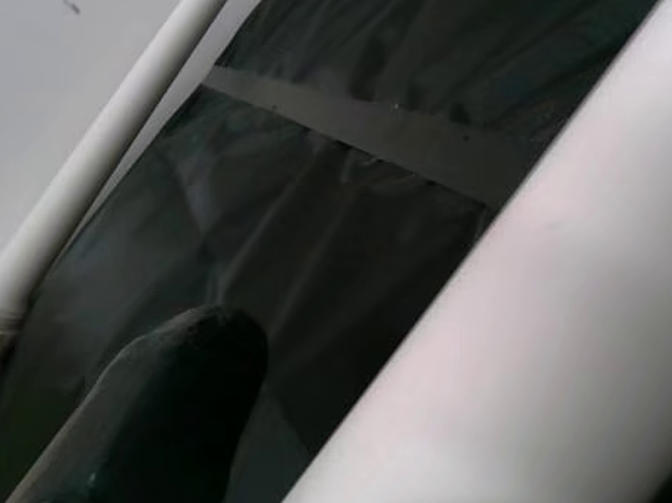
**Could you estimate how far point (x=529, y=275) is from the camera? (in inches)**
2.5 in

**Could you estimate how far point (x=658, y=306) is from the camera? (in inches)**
2.3 in

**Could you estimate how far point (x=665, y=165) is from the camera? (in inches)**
2.4 in

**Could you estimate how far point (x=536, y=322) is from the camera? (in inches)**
2.5 in

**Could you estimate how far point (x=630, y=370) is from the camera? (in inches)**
2.3 in

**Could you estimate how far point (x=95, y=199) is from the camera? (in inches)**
17.5 in

